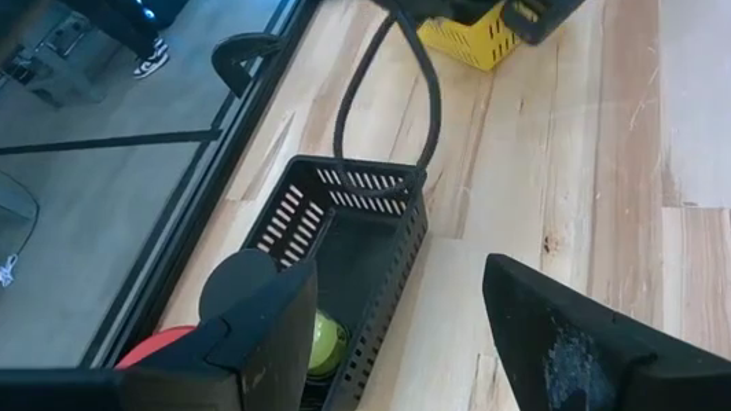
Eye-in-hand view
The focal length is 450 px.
### Which is the more faraway one, the spot at pixel (x=379, y=242) or the spot at pixel (x=223, y=68)? Tell me briefly.
the spot at pixel (x=223, y=68)

### The spot at pixel (x=570, y=290) — depth? Tell me briefly.
Close to 8.6 cm.

### depth of the spot at pixel (x=114, y=353)
Answer in a sentence.
I'd estimate 35.3 cm.

### I want the one farther from the camera, the spot at pixel (x=129, y=245) or the spot at pixel (x=237, y=128). Tell me briefly.
Probably the spot at pixel (x=129, y=245).

### Say how far the spot at pixel (x=570, y=290) is from the spot at pixel (x=2, y=193). Tell me briefly.
Best guess: 340.6 cm.

### How far is the spot at pixel (x=2, y=193) from where the picture was taken? Tell me briefly.
Looks like 265.3 cm.

### Quick check: how far is the spot at pixel (x=129, y=245) from the spot at pixel (x=114, y=353)? Answer in a sentence.
My estimate is 188.6 cm.

